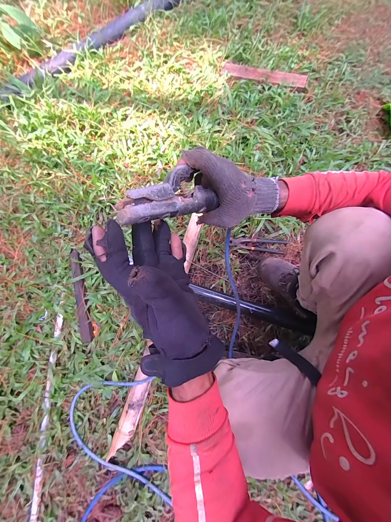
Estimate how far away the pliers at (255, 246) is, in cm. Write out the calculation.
Edge pixels: (230, 237), (286, 245)
True span across the line of sight ≈ 21.4 cm
Apparent span = √((286 − 230)² + (245 − 237)²) = 57 px
Focal length ≈ 200 px
Distance = focal length × true span / apparent span = 200 × 21.4 / 57 = 75.1 cm
